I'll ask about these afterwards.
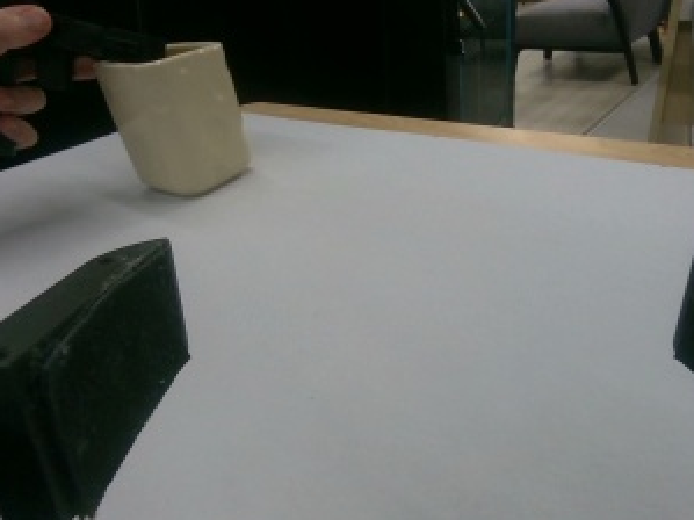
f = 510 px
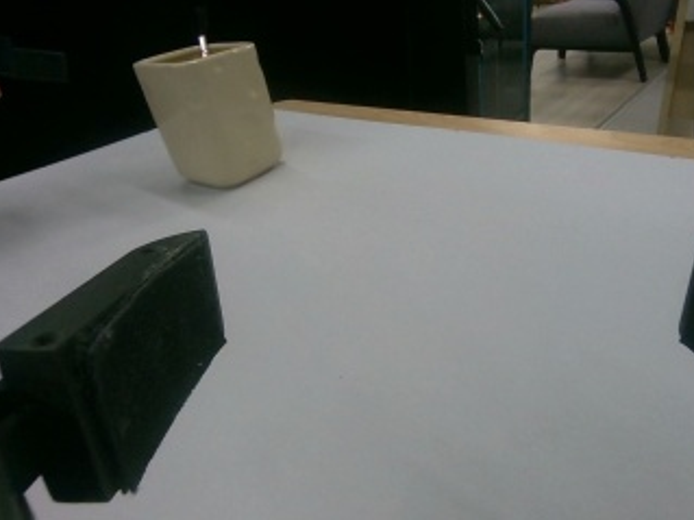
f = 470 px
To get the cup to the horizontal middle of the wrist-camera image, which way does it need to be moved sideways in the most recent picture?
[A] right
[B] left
A

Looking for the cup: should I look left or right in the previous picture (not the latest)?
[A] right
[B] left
B

